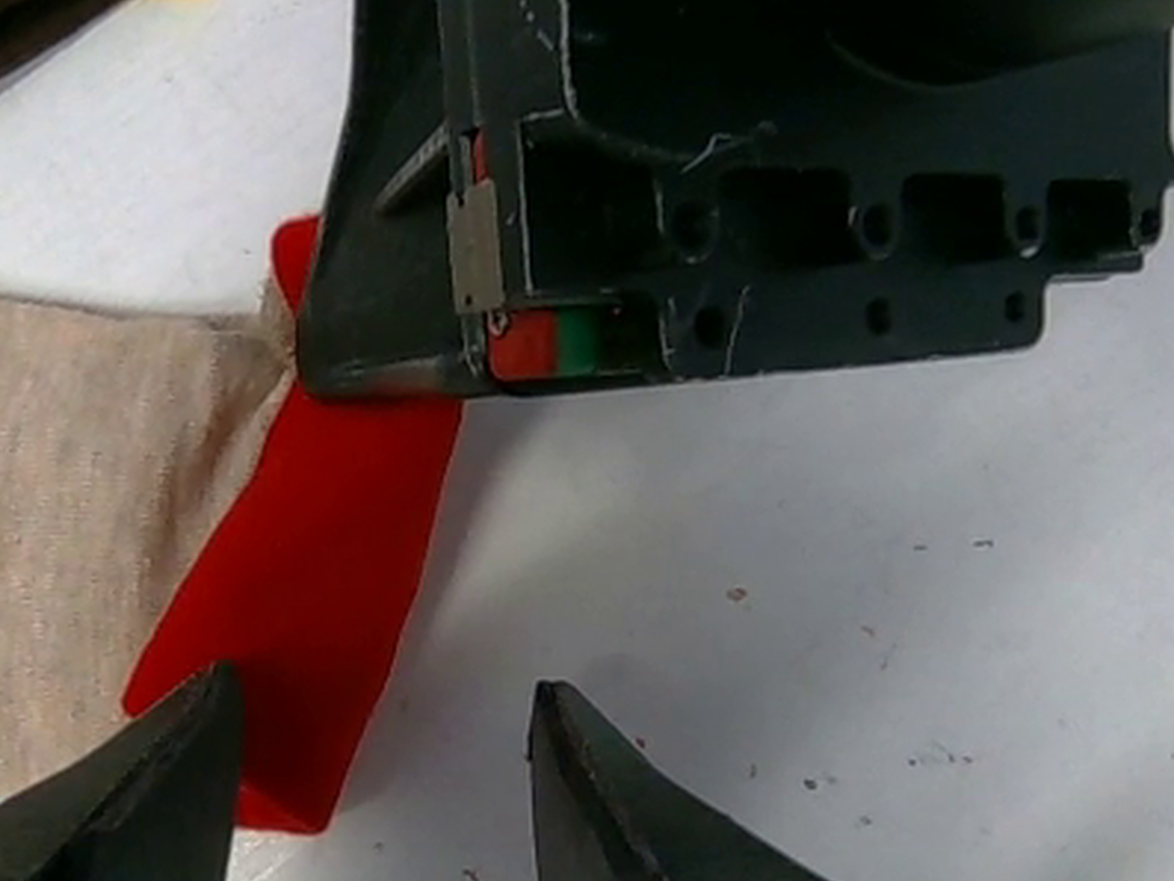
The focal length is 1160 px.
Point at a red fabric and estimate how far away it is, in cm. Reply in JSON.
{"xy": [300, 589], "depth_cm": 16.6}
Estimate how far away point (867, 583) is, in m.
0.18
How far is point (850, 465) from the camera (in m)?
0.18
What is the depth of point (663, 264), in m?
0.08
